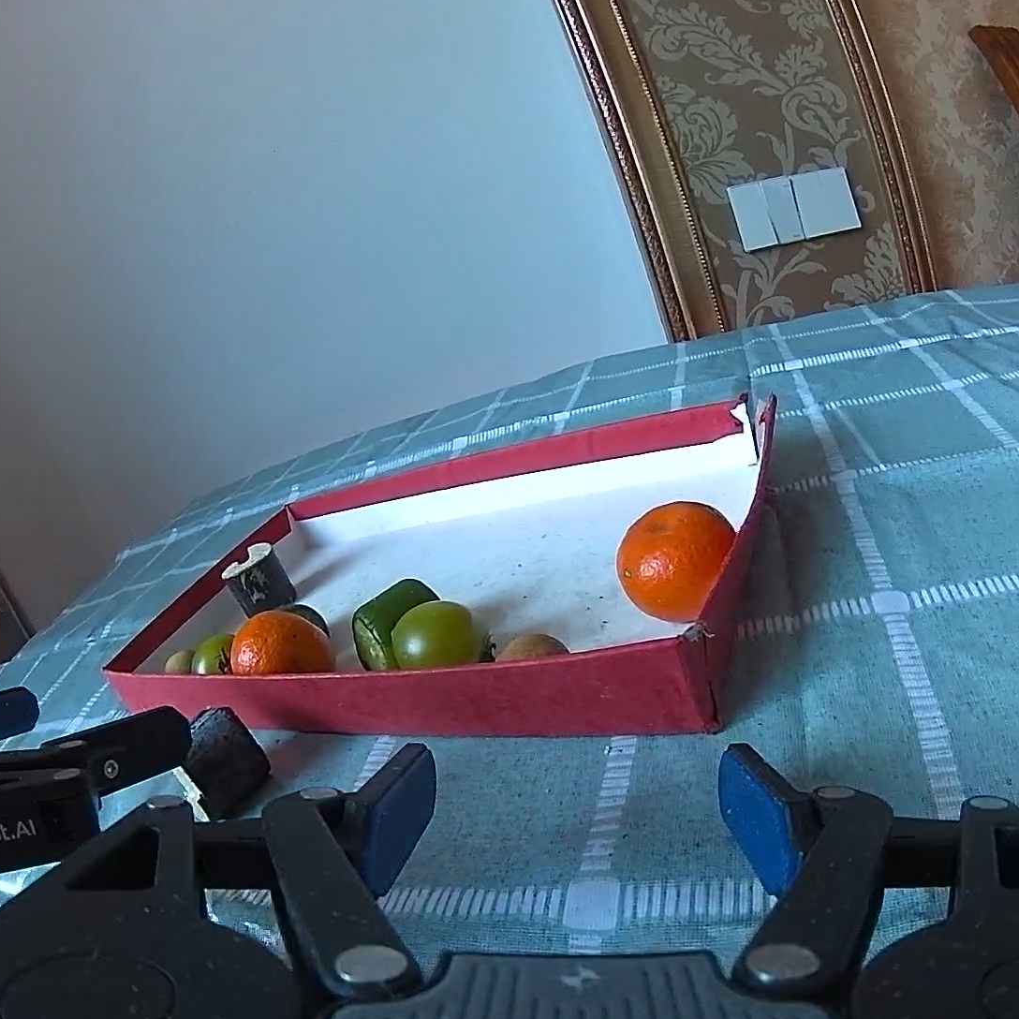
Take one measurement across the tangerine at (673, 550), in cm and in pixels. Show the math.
Real size ~ 4.2 cm
Edge pixels: (643, 612), (696, 503)
Size in the image = sqrt((696 - 643)**2 + (612 - 503)**2) = 121 px
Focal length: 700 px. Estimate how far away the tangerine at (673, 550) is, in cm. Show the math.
Depth = focal length * real size / size in the image = 700 * 4.2 / 121 = 24.3 cm
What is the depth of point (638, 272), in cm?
85.8
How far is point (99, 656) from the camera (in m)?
0.44
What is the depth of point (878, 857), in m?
0.07
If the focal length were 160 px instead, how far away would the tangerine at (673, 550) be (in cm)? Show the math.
Depth = focal length * real size / size in the image = 160 * 4.2 / 121 = 5.6 cm
